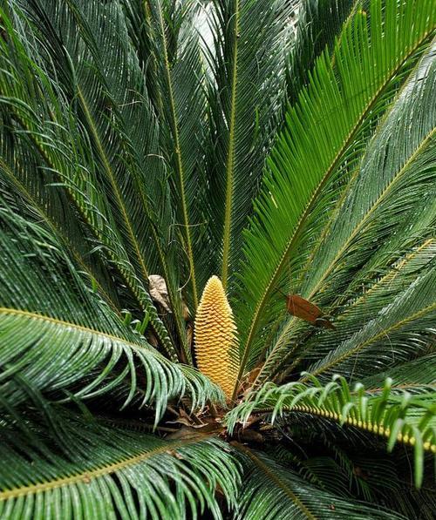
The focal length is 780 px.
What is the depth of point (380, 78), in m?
1.717
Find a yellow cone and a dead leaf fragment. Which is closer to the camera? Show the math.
Yellow cone: pixel (215, 336), depth ≈ 216.2 cm
Dead leaf fragment: pixel (307, 311), depth ≈ 193.1 cm
Depths: 193.1 < 216.2
Closer: dead leaf fragment
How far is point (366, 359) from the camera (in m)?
2.156
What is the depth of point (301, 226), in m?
1.905
